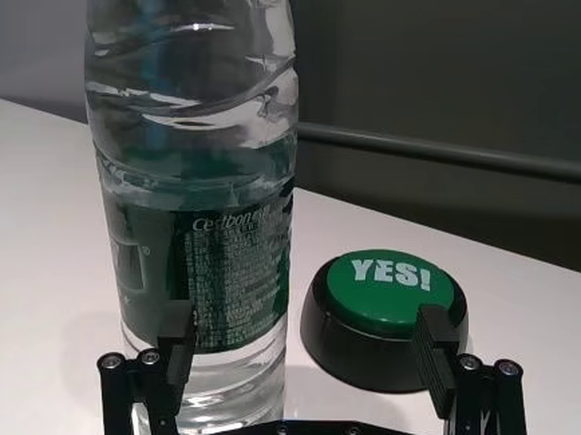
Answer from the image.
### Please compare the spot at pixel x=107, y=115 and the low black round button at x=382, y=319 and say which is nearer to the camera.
the spot at pixel x=107, y=115

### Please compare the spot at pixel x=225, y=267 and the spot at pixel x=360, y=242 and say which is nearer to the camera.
the spot at pixel x=225, y=267

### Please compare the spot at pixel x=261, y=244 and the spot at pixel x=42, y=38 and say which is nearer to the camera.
the spot at pixel x=261, y=244

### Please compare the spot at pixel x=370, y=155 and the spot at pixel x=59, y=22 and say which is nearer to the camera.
the spot at pixel x=59, y=22

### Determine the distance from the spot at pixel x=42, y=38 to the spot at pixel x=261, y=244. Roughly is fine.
54 cm

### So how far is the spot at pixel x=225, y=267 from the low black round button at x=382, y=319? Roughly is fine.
10 cm

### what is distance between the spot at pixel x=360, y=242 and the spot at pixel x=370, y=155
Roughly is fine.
58 cm

